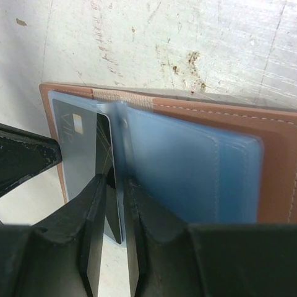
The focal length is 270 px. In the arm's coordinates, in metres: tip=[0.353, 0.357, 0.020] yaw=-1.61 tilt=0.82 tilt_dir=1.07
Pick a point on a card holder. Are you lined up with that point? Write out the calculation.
Card holder: at (286, 155)
Spot straight below the gripper: (114, 180)
Gap right in the image ≈ 0.072 m
Gap up in the image ≈ 0.046 m
Image right, in the arm's axes = (cos(yaw), sin(yaw)) = (cos(-1.61), sin(-1.61)) = (-0.039, -0.999)
Image up, in the arm's axes = (-sin(yaw), cos(yaw)) = (0.999, -0.039)
Move = gap right · image right + gap up · image up = 0.072 · (-0.039, -0.999) + 0.046 · (0.999, -0.039) = (0.043, -0.074) m
New position = tip + move = (0.353, 0.357) + (0.043, -0.074) = (0.396, 0.283) m
Length of the move = √(0.043² + (-0.074)²) = 0.086 m
Lined up (within 0.02 m)? 0.086 ≥ 0.02, so no
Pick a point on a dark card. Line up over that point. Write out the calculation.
Dark card: at (82, 139)
Spot straight below the gripper: (114, 180)
Gap right in the image ≈ -0.027 m
Gap up in the image ≈ 0.015 m
Image right, in the arm's axes = (cos(yaw), sin(yaw)) = (cos(-1.61), sin(-1.61)) = (-0.039, -0.999)
Image up, in the arm's axes = (-sin(yaw), cos(yaw)) = (0.999, -0.039)
Move = gap right · image right + gap up · image up = -0.027 · (-0.039, -0.999) + 0.015 · (0.999, -0.039) = (0.016, 0.026) m
New position = tip + move = (0.353, 0.357) + (0.016, 0.026) = (0.369, 0.383) m
Length of the move = √(0.016² + 0.026²) = 0.031 m
Lined up already (within 0.02 m)? 0.031 ≥ 0.02, so no
